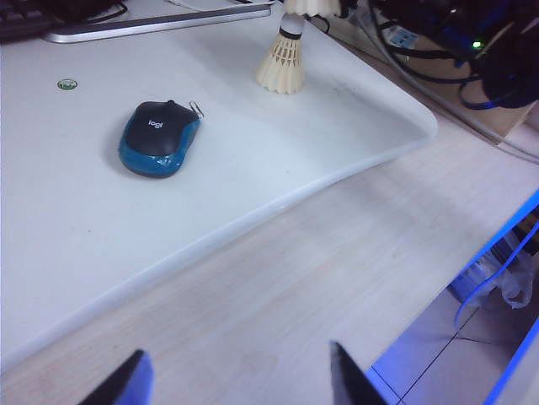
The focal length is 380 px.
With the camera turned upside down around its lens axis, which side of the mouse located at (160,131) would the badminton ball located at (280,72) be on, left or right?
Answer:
Left.
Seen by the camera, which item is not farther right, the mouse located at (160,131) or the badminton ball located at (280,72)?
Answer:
The mouse.
